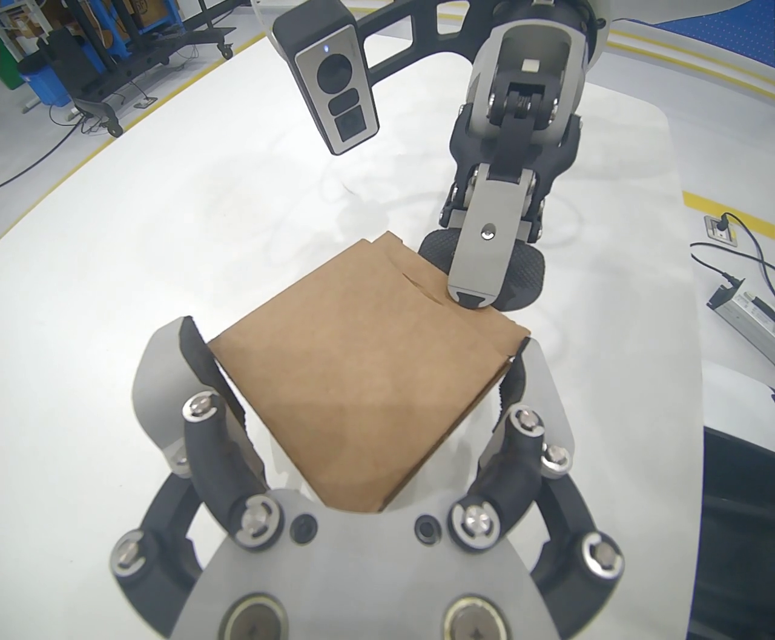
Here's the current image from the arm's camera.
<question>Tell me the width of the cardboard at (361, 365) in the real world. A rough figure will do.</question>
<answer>3 in</answer>
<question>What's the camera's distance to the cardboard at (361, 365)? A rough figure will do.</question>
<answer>Roughly 4 in from the viewpoint.</answer>
